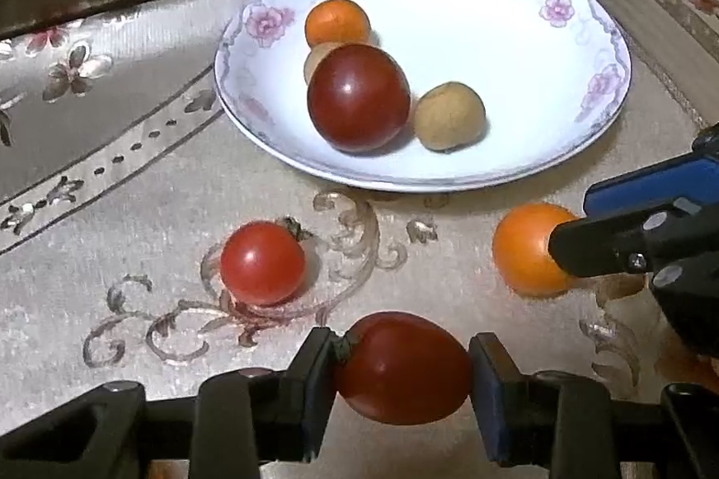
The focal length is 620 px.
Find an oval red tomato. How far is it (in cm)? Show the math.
Location: (403, 368)
Endpoints: (392, 425), (420, 317)
Apparent size = √((420 − 392)² + (425 − 317)²) = 112 px
Actual size ≈ 2.6 cm
Depth = focal length × actual size / apparent size = 620 × 2.6 / 112 = 14.4 cm
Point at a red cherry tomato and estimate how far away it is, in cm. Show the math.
Location: (263, 263)
Endpoints: (247, 224), (280, 307)
Apparent size = √((280 − 247)² + (307 − 224)²) = 89 px
Actual size ≈ 3.0 cm
Depth = focal length × actual size / apparent size = 620 × 3.0 / 89 = 20.9 cm
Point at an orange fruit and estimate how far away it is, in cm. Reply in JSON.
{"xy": [337, 21], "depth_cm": 26.8}
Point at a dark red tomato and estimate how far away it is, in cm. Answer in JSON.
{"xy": [358, 96], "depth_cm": 22.2}
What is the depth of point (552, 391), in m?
0.101
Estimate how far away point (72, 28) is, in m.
0.312
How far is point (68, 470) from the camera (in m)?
0.065
